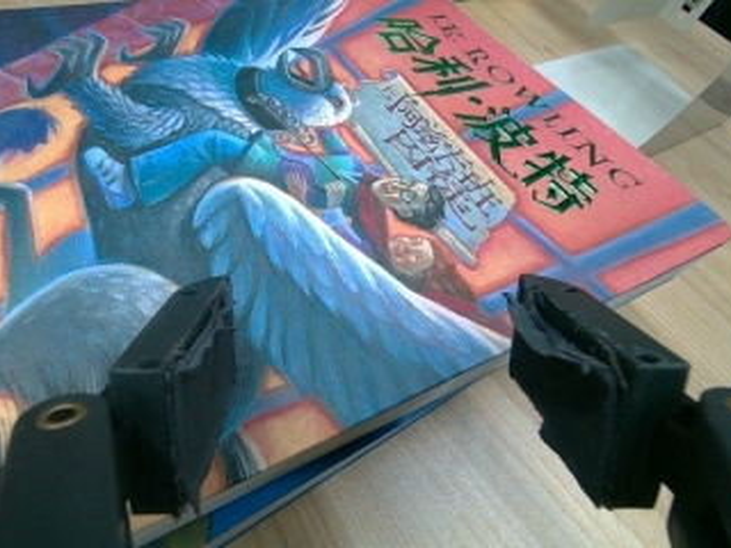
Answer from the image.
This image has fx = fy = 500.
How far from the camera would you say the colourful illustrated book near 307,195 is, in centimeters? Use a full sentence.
The depth of the colourful illustrated book near 307,195 is 13.8 centimeters.
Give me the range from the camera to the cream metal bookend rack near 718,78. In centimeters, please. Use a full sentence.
In camera coordinates, the cream metal bookend rack near 718,78 has a depth of 23.6 centimeters.
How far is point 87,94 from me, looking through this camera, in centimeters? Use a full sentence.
Point 87,94 has a depth from the camera of 14.0 centimeters.
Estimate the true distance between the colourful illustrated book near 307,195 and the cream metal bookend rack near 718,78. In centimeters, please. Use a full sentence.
Measured point to point, the colourful illustrated book near 307,195 and the cream metal bookend rack near 718,78 are 21.2 centimeters apart.
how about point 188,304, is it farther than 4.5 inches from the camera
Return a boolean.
False
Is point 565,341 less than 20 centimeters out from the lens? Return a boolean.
True
